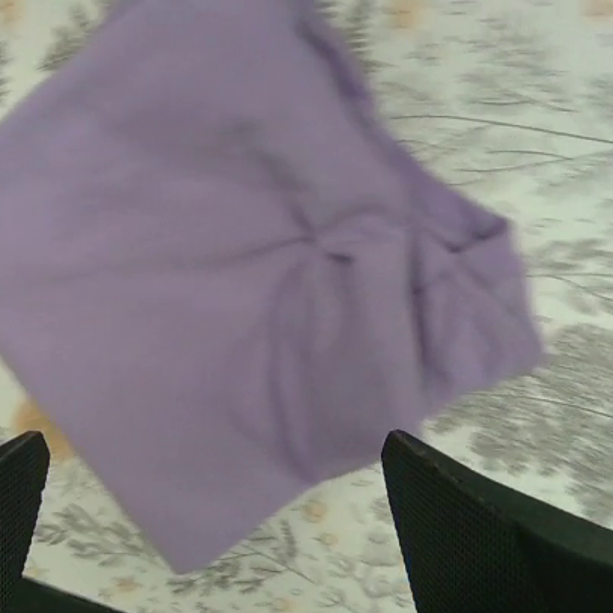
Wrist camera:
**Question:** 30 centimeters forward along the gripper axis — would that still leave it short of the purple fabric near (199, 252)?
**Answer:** no

